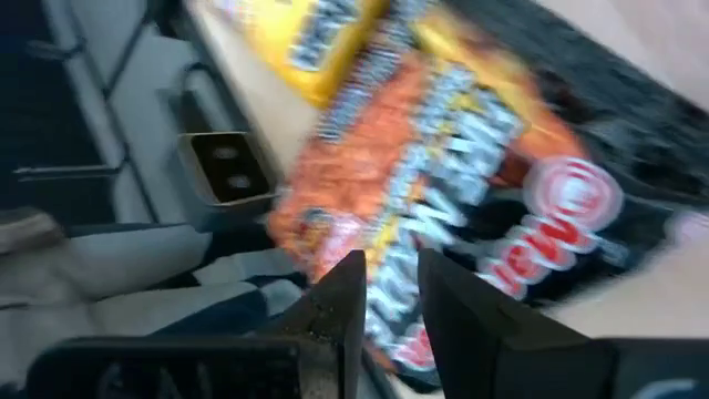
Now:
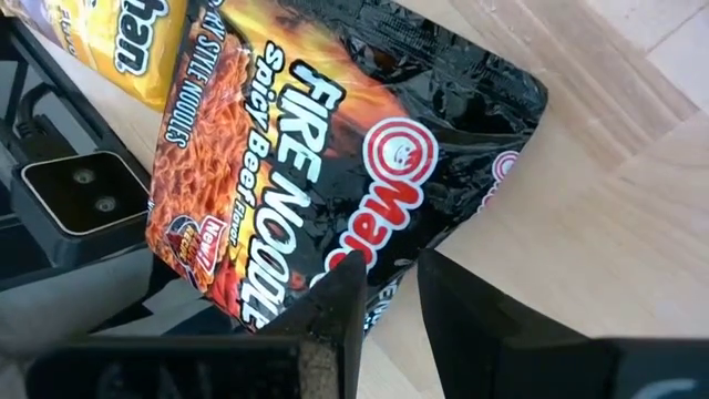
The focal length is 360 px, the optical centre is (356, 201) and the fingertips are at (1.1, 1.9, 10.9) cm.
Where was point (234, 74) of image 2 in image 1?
[410, 87]
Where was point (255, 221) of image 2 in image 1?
[399, 229]
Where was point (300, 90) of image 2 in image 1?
[480, 114]
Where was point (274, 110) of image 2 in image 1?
[447, 128]
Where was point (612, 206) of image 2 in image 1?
out of view
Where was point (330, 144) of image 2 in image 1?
[498, 171]
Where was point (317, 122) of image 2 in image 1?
[491, 148]
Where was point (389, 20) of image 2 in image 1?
[590, 62]
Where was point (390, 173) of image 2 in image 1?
[559, 212]
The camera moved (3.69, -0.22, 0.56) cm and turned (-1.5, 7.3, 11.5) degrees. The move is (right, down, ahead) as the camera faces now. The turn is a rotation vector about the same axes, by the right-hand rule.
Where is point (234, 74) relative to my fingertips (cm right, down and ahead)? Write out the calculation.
Same point in image 1: (410, 87)
Lens distortion: small
With the camera's turn undone = (410, 87) rotated by (1.5, -7.3, -11.5) degrees = (340, 73)
Disparity in x = 340 - 234 = 106 px
Pixels from centre = 340 - 356 = -16 px
Depth = (focal length * move right - pixels from centre * move ahead) / disparity = (360 * 3.69 - (-16) * 0.56) / 106 = (1328.4 - (-8.96)) / 106 = 1337.36 / 106 = 12.6 cm
Right of the camera = (x - centre x) * depth / focal length = (234 - 356) * 12.6 / 360 = -4.3 cm
Down from the camera = (y - centre y) * depth / focal length = (74 - 201) * 12.6 / 360 = -4.4 cm
From the fingertips = (right, down, depth) - fingertips = (-4.3, -4.4, 12.6) - (1.1, 1.9, 10.9) = (-5.4, -6.3, 1.7) cm
Between the fingers? no
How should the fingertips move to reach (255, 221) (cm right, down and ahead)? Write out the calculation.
Same point in image 1: (399, 229)
Lens distortion: small
With the camera's turn undone = (399, 229) rotated by (1.5, -7.3, -11.5) degrees = (357, 215)
Disparity in x = 357 - 255 = 102 px
Pixels from centre = 357 - 356 = 1 px
Depth = (focal length * move right - pixels from centre * move ahead) / disparity = (360 * 3.69 - 1 * 0.56) / 102 = (1328.4 - 0.56) / 102 = 1327.84 / 102 = 13.0 cm
Right of the camera = (x - centre x) * depth / focal length = (255 - 356) * 13.0 / 360 = -3.6 cm
Down from the camera = (y - centre y) * depth / focal length = (221 - 201) * 13.0 / 360 = 0.7 cm
From the fingertips = (right, down, depth) - fingertips = (-3.6, 0.7, 13.0) - (1.1, 1.9, 10.9) = (-4.7, -1.2, 2.1) cm
Between the fingers? no
